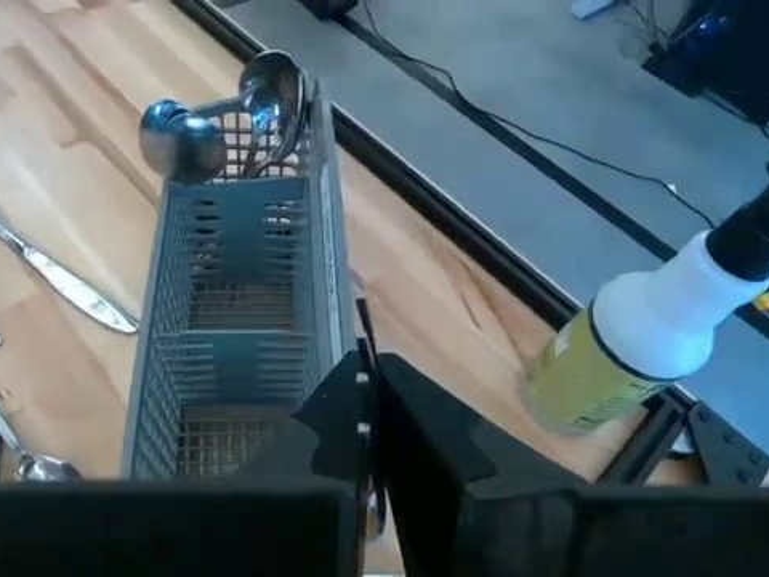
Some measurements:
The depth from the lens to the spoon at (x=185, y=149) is 0.292 m.
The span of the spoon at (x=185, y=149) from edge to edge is 0.051 m.
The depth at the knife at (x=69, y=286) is 0.412 m.
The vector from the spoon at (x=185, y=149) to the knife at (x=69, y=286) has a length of 0.189 m.
